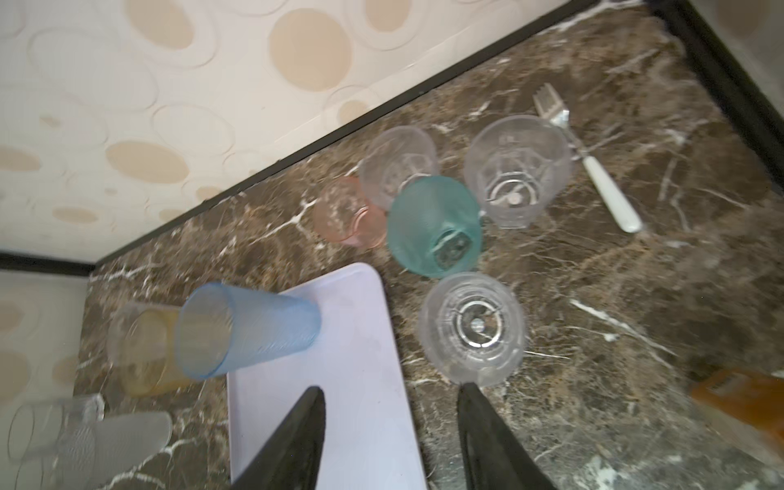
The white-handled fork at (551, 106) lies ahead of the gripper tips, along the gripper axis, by 0.275 metres.
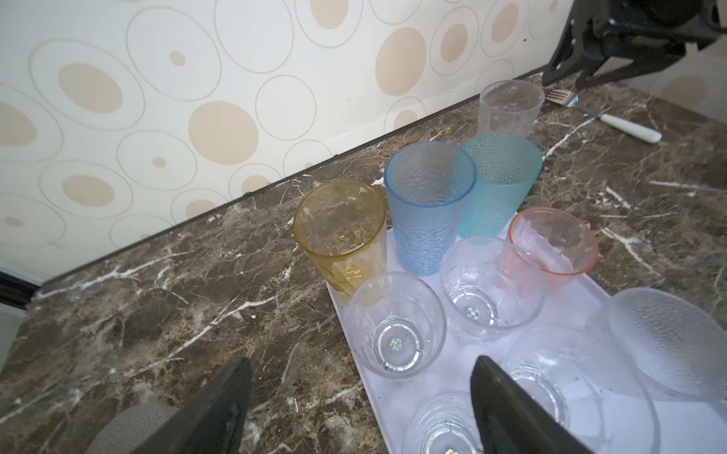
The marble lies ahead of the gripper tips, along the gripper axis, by 0.232 metres.
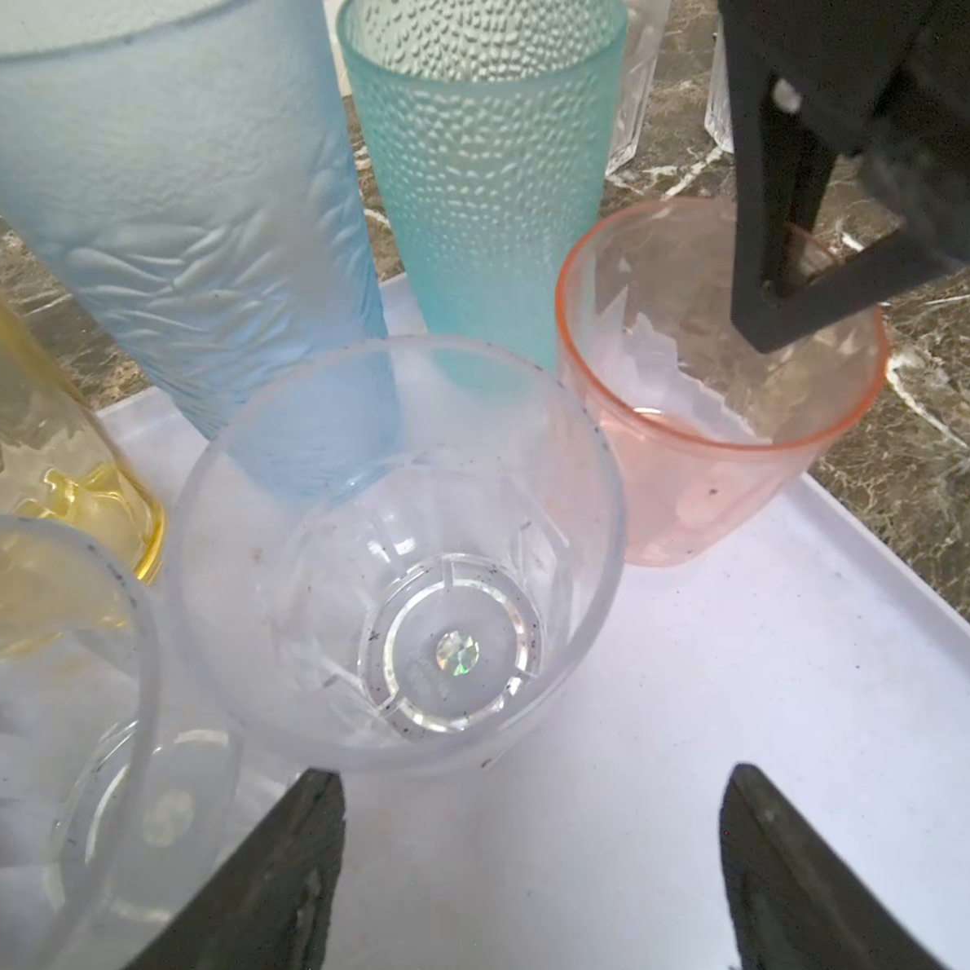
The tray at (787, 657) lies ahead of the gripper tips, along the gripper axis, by 0.072 metres.
